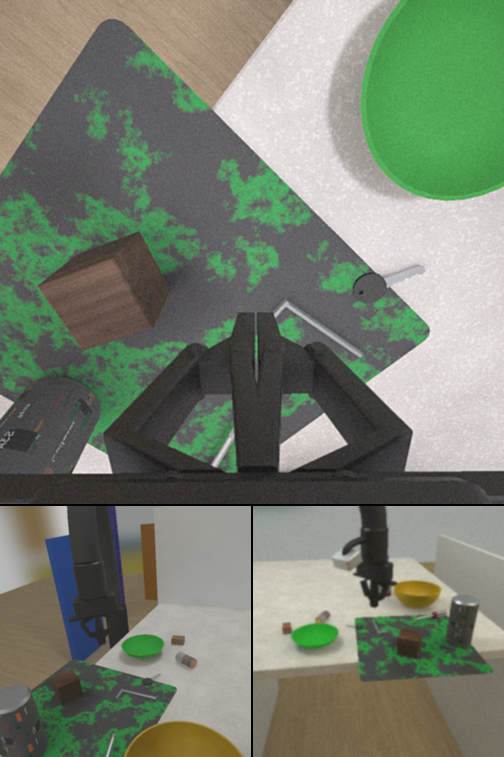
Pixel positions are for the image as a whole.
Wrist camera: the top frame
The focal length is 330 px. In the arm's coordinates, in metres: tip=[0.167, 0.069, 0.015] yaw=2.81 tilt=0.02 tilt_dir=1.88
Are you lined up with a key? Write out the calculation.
Key: at (380, 283)
Where the gripper would land: (252, 241)
Error right in the picture: about 0.094 m
Error up in the picture: about -0.033 m
Picture right, in the arm's axes = (cos(yaw), sin(yaw)) = (cos(2.81), sin(2.81)) = (-0.946, 0.326)
Picture up, in the arm's axes = (-sin(yaw), cos(yaw)) = (-0.326, -0.946)
Move = error right * picture right + error up * picture up = 0.094 * (-0.946, 0.326) + (-0.033) * (-0.326, -0.946) = (-0.078, 0.062) m
New position = tip + move = (0.167, 0.069) + (-0.078, 0.062) = (0.089, 0.131) m
Length of the move = sqrt((-0.078)^2 + 0.062^2) = 0.100 m
Lined up (within 0.02 m)? 0.100 >= 0.02, so no
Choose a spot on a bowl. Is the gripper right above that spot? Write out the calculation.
Bowl: at (438, 98)
Where the gripper would land: (252, 241)
Error right in the picture: about 0.113 m
Error up in the picture: about 0.091 m
Picture right, in the arm's axes = (cos(yaw), sin(yaw)) = (cos(2.81), sin(2.81)) = (-0.946, 0.326)
Picture up, in the arm's axes = (-sin(yaw), cos(yaw)) = (-0.326, -0.946)
Move = error right * picture right + error up * picture up = 0.113 * (-0.946, 0.326) + 0.091 * (-0.326, -0.946) = (-0.137, -0.049) m
New position = tip + move = (0.167, 0.069) + (-0.137, -0.049) = (0.030, 0.020) m
Length of the move = sqrt((-0.137)^2 + (-0.049)^2) = 0.145 m
Lined up (within 0.02 m)? 0.145 >= 0.02, so no
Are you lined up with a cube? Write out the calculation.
Cube: at (108, 292)
Where the gripper would land: (252, 241)
Error right in the picture: about -0.085 m
Error up in the picture: about -0.011 m
Picture right, in the arm's axes = (cos(yaw), sin(yaw)) = (cos(2.81), sin(2.81)) = (-0.946, 0.326)
Picture up, in the arm's axes = (-sin(yaw), cos(yaw)) = (-0.326, -0.946)
Move = error right * picture right + error up * picture up = -0.085 * (-0.946, 0.326) + (-0.011) * (-0.326, -0.946) = (0.084, -0.017) m
New position = tip + move = (0.167, 0.069) + (0.084, -0.017) = (0.251, 0.052) m
Length of the move = sqrt(0.084^2 + (-0.017)^2) = 0.086 m
Lined up (within 0.02 m)? 0.086 >= 0.02, so no
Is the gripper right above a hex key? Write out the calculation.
Hex key: at (316, 325)
Where the gripper would land: (252, 241)
Error right in the picture: about 0.048 m
Error up in the picture: about -0.069 m
Picture right, in the arm's axes = (cos(yaw), sin(yaw)) = (cos(2.81), sin(2.81)) = (-0.946, 0.326)
Picture up, in the arm's axes = (-sin(yaw), cos(yaw)) = (-0.326, -0.946)
Move = error right * picture right + error up * picture up = 0.048 * (-0.946, 0.326) + (-0.069) * (-0.326, -0.946) = (-0.023, 0.081) m
New position = tip + move = (0.167, 0.069) + (-0.023, 0.081) = (0.144, 0.150) m
Length of the move = sqrt((-0.023)^2 + 0.081^2) = 0.084 m
Lined up (within 0.02 m)? 0.084 >= 0.02, so no
